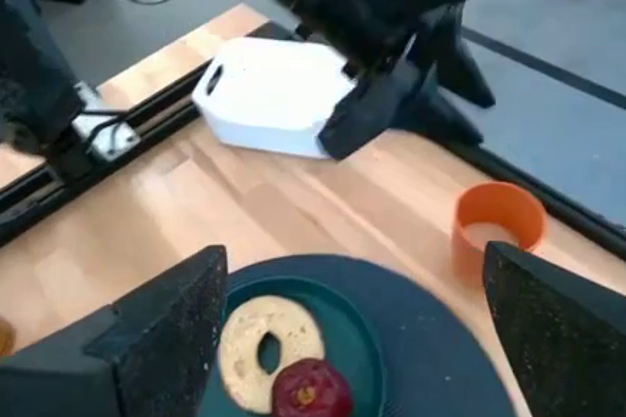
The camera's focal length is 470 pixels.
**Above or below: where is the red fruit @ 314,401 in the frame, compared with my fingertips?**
Below.

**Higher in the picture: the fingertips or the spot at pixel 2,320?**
The fingertips.

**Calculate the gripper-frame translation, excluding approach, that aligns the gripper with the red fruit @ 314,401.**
Left 0.9 centimetres, down 22.2 centimetres.

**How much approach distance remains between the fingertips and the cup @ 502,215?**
32.8 centimetres.

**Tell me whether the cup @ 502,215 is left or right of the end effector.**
Right.

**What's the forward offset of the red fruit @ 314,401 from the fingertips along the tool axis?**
17.7 centimetres.

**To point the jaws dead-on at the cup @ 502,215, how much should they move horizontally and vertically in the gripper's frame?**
Right 17.8 centimetres, down 13.4 centimetres.

